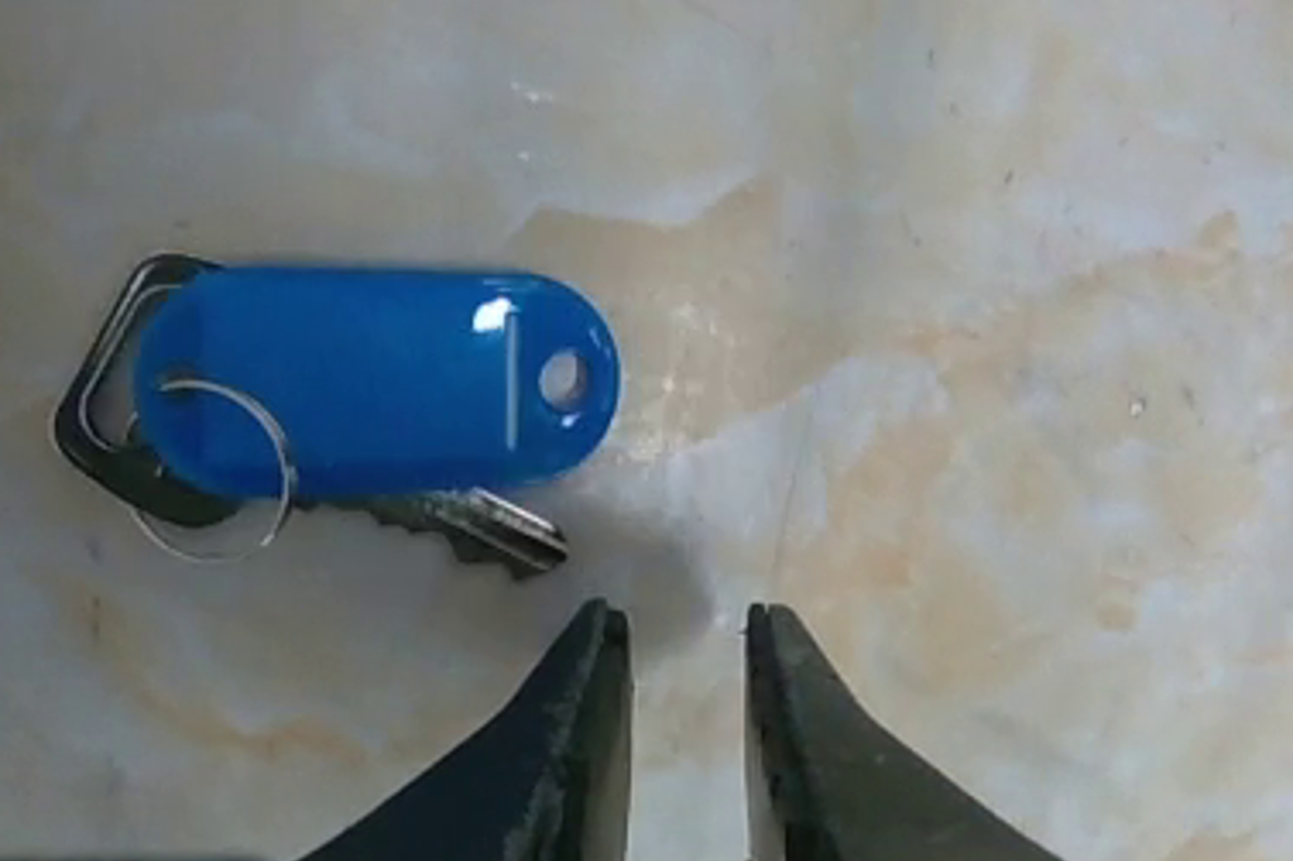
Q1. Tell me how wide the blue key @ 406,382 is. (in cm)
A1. 2.2 cm

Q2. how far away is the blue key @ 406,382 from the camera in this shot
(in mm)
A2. 131 mm

